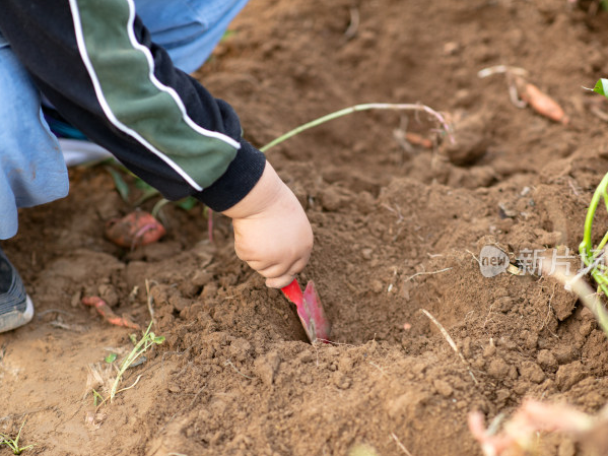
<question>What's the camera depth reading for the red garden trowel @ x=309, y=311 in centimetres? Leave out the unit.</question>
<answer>84.1</answer>
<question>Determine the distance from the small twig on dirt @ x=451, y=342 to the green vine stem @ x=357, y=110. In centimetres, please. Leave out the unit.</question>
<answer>36.4</answer>
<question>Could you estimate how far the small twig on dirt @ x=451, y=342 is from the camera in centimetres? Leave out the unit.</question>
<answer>77.1</answer>
